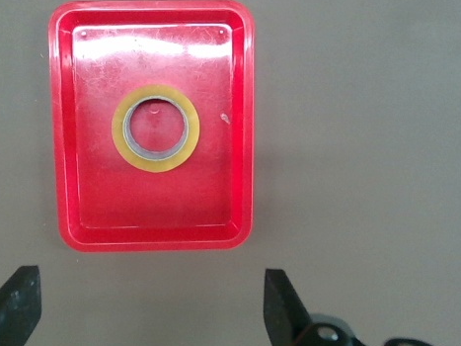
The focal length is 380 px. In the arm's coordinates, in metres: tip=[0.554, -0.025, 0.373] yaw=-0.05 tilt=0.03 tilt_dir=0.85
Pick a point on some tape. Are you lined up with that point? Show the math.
Tape: pixel (151, 161)
Where the gripper would land: (165, 162)
Gap right in the image ≈ -0.018 m
Gap up in the image ≈ 0.002 m
Image right, in the arm's axes = (cos(yaw), sin(yaw)) = (cos(-0.05), sin(-0.05)) = (0.999, -0.050)
Image up, in the arm's axes = (-sin(yaw), cos(yaw)) = (0.050, 0.999)
Move = gap right * image right + gap up * image up = -0.018 * (0.999, -0.050) + 0.002 * (0.050, 0.999) = (-0.018, 0.003) m
New position = tip + move = (0.554, -0.025) + (-0.018, 0.003) = (0.536, -0.022) m
Length of the move = sqrt((-0.018)^2 + 0.003^2) = 0.018 m
Lined up (within 0.02 m)? 0.018 < 0.02, so yes
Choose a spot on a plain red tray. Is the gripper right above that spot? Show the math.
Plain red tray: pixel (112, 47)
Where the gripper would land: (165, 162)
Gap right in the image ≈ -0.071 m
Gap up in the image ≈ 0.151 m
Image right, in the arm's axes = (cos(yaw), sin(yaw)) = (cos(-0.05), sin(-0.05)) = (0.999, -0.050)
Image up, in the arm's axes = (-sin(yaw), cos(yaw)) = (0.050, 0.999)
Move = gap right * image right + gap up * image up = -0.071 * (0.999, -0.050) + 0.151 * (0.050, 0.999) = (-0.063, 0.154) m
New position = tip + move = (0.554, -0.025) + (-0.063, 0.154) = (0.491, 0.129) m
Length of the move = sqrt((-0.063)^2 + 0.154^2) = 0.166 m
Lined up (within 0.02 m)? 0.166 >= 0.02, so no
